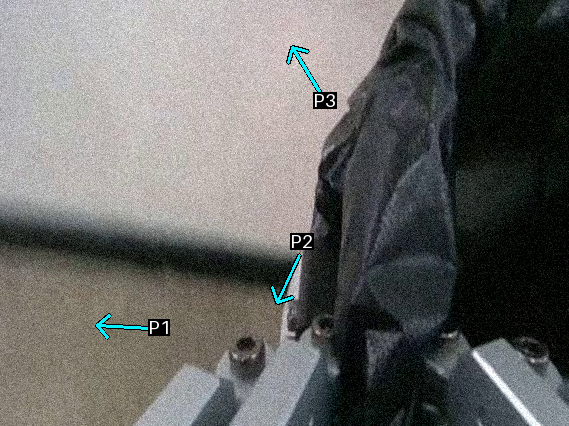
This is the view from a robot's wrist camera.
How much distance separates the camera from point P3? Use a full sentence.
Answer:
From the lens, point P3 is about 16.1 inches away.
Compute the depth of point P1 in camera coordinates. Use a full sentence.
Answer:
From the lens, point P1 is about 19.8 inches away.
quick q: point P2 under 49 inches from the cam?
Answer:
Yep.
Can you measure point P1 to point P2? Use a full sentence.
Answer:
The 3D distance between point P1 and point P2 comes to 8.7 inches.
